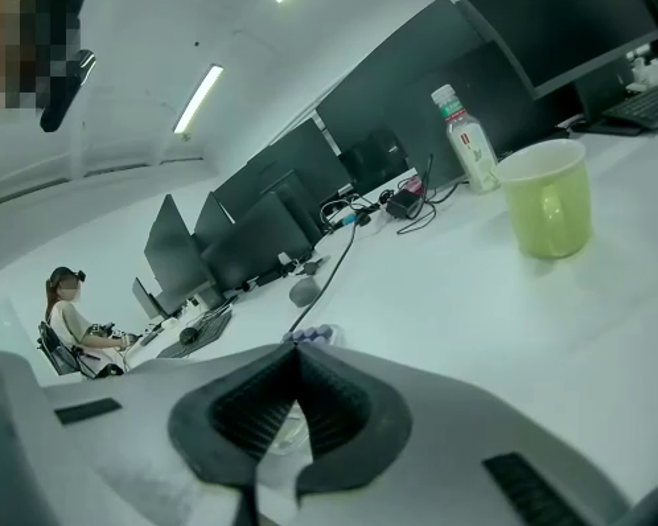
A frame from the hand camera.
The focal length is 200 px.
### Do you have the bottle in sight?
yes

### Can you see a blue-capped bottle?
no

